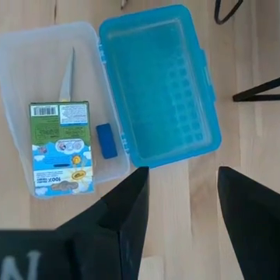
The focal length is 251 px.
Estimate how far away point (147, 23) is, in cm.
37.3
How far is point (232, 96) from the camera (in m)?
0.42
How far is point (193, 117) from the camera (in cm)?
38.7
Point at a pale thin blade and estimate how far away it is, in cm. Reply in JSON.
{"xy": [67, 74], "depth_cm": 35.7}
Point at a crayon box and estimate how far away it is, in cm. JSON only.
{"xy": [61, 148], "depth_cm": 31.4}
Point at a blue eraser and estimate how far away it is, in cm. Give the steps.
Pixel: (107, 141)
Opposite edges: (102, 124), (111, 158)
Size in the image = √((111 − 102)² + (158 − 124)²) = 35 px
Real size ≈ 4.9 cm
Depth = focal length × real size / size in the image = 251 × 4.9 / 35 = 35.1 cm
